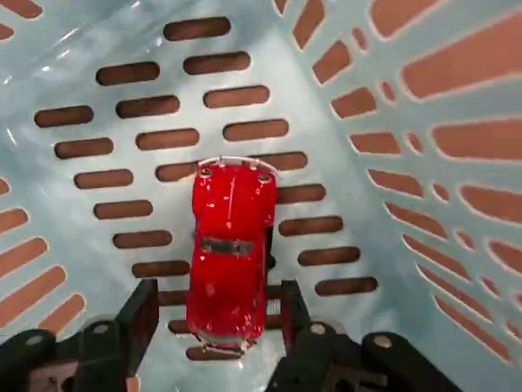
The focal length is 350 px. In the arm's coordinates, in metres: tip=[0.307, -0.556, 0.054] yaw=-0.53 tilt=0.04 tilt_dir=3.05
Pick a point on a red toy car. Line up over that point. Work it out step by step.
Red toy car: pixel (229, 255)
Going straight down, the gripper lands at: (223, 284)
Gap right in the image ≈ 0.004 m
Gap up in the image ≈ 0.014 m
Image right, in the arm's axes = (cos(yaw), sin(yaw)) = (cos(-0.53), sin(-0.53)) = (0.863, -0.506)
Image up, in the arm's axes = (-sin(yaw), cos(yaw)) = (0.506, 0.863)
Move = gap right * image right + gap up * image up = 0.004 * (0.863, -0.506) + 0.014 * (0.506, 0.863) = (0.011, 0.010) m
Goal = tip + move = (0.307, -0.556) + (0.011, 0.010) = (0.318, -0.546) m
Distance to move = sqrt(0.011^2 + 0.010^2) = 0.015 m
Lined up already (within 0.02 m)? 0.015 < 0.02, so yes
